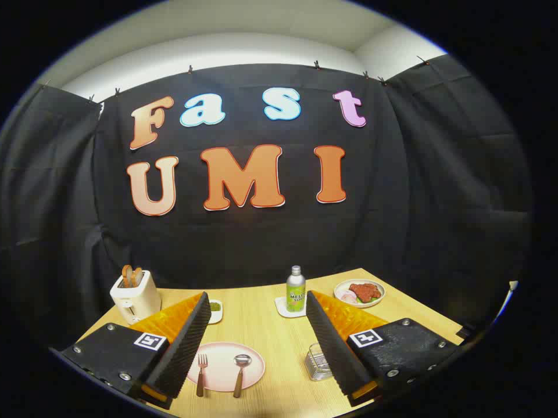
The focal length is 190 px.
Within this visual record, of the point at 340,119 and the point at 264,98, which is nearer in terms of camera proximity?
the point at 264,98

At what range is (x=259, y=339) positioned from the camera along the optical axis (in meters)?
0.404

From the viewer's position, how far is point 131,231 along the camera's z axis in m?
0.737

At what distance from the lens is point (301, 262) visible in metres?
0.852

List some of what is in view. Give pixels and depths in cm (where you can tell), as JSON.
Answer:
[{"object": "wooden table", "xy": [258, 325], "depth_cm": 47.4}, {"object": "green bottle", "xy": [295, 289], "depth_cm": 51.5}, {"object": "fork", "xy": [201, 365]}, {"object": "toaster", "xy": [135, 296], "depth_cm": 36.9}, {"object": "wire cutlery holder", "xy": [318, 363]}, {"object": "pink plate", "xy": [253, 355], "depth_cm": 32.1}]

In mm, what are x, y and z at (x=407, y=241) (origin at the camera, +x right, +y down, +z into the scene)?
(732, 194, 885)

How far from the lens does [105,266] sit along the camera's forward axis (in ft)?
2.179

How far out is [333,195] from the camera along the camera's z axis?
83.6 cm

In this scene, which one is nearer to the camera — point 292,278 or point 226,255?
point 292,278

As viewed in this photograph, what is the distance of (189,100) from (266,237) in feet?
2.753

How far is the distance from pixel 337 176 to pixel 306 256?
1.451ft

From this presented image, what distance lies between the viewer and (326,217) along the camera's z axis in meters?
0.843

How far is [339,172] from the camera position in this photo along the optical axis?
2.715 ft

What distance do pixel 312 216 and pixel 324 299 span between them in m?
0.724

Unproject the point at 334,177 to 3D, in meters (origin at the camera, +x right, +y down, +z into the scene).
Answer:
(0.252, -0.161, 0.827)

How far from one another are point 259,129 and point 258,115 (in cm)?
8.6

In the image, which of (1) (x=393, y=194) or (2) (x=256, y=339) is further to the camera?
(1) (x=393, y=194)

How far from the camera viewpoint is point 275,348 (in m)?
0.363
